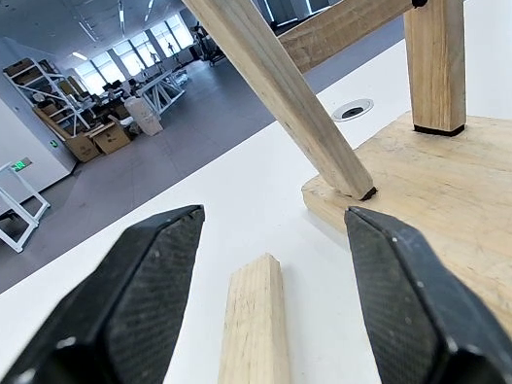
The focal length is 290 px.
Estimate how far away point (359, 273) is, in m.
0.088
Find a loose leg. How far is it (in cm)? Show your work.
Position in the image: (256, 340)
Opposite edges: (222, 335), (287, 335)
Span in the image = 287 - 222 = 65 px
Actual span ≈ 3.8 cm
Depth = focal length · actual span / span in the image = 290 · 3.8 / 65 = 17.0 cm
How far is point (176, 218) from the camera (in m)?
0.083
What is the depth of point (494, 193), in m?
0.169
